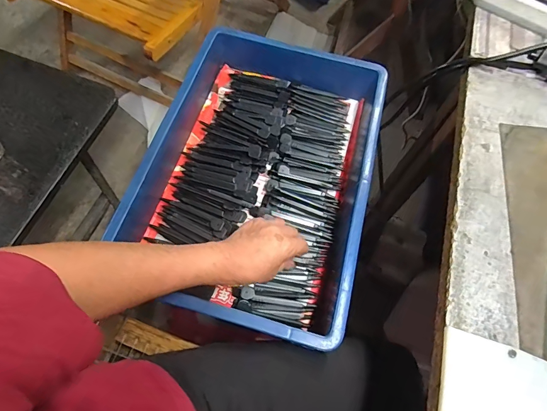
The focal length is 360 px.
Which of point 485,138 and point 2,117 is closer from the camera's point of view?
point 485,138

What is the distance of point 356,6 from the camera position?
130.0 centimetres

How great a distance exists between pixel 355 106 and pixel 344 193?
0.171 metres

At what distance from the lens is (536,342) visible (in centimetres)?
31.0

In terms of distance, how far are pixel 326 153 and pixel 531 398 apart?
0.378 m

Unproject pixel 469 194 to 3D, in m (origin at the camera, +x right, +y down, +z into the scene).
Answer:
(0.195, -0.011, 0.368)

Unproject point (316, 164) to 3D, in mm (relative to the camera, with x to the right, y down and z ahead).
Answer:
(64, -63, 550)

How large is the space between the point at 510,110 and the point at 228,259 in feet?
1.191

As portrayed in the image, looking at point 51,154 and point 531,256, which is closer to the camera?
point 531,256

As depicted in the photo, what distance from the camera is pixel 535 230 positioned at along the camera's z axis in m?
0.357

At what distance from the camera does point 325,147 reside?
56.8 cm

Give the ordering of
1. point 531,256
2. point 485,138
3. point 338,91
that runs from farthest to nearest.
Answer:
point 338,91 → point 485,138 → point 531,256

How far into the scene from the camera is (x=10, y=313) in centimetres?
19.2

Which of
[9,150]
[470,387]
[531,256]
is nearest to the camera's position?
[470,387]

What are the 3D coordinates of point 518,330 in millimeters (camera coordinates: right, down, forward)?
(209, 107, 317)

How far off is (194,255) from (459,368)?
0.247m

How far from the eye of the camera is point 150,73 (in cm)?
118.3

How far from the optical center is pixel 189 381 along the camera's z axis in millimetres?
365

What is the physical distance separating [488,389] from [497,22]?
0.450m

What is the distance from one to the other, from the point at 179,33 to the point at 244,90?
1.248 feet

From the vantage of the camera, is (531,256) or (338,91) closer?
(531,256)

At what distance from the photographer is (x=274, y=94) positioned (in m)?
0.604

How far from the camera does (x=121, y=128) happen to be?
1.099 metres
